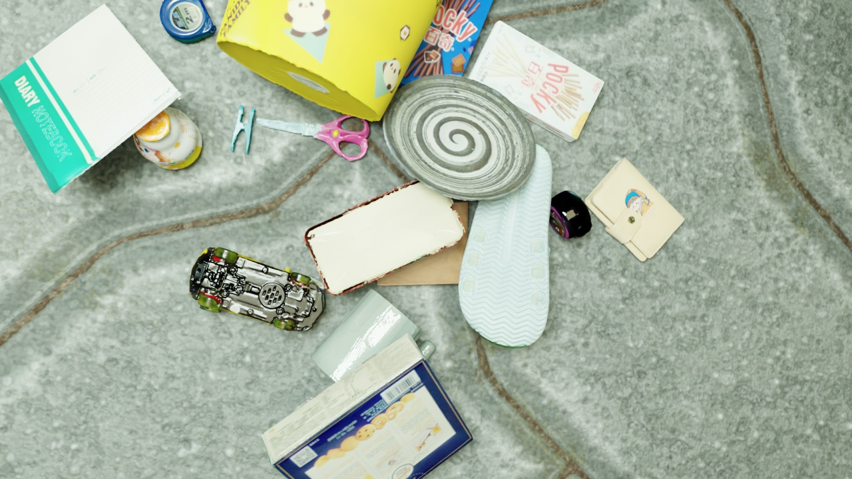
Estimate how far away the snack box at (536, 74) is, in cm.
76.3
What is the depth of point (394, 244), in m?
0.649
